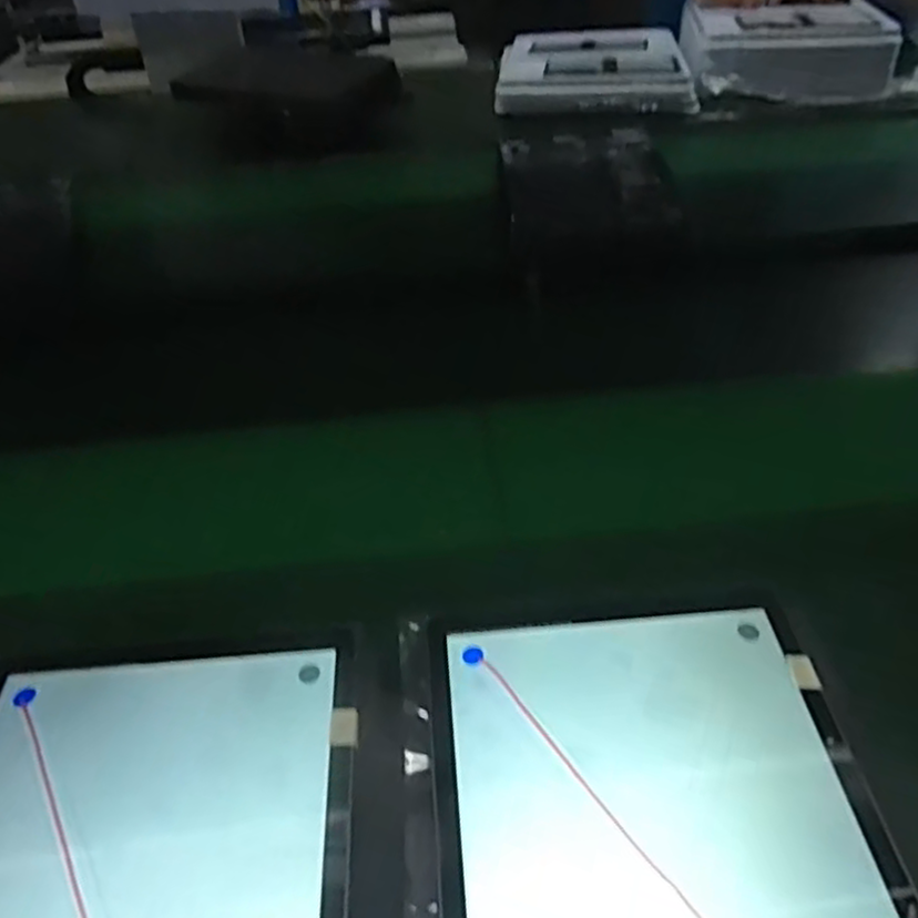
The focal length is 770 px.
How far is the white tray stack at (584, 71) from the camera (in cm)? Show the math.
Edges: (498, 72), (691, 71)
Real span ≈ 26.5 cm
Span in the image = √((691 − 498)² + (72 − 71)²) = 193 px
Depth = focal length × real span ÷ span in the image = 770 × 26.5 ÷ 193 = 105.7 cm
